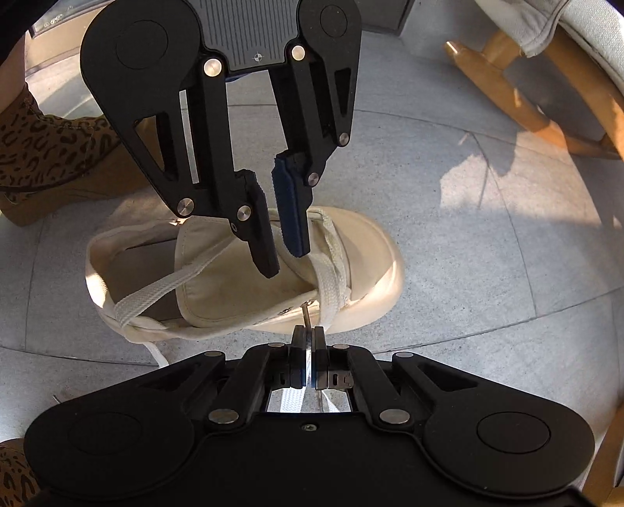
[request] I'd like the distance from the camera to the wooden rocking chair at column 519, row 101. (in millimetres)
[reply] About 340 mm
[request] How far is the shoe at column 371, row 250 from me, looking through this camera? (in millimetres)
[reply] About 209 mm
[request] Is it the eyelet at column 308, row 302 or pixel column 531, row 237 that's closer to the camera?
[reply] The eyelet at column 308, row 302
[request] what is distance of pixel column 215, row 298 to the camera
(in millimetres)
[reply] About 168 mm
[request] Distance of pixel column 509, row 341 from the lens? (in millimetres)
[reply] About 270 mm
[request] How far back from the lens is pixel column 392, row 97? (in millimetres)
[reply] About 377 mm
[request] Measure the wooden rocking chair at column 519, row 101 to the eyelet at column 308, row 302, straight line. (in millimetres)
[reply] About 488 mm
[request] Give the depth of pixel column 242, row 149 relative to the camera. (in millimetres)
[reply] About 301 mm
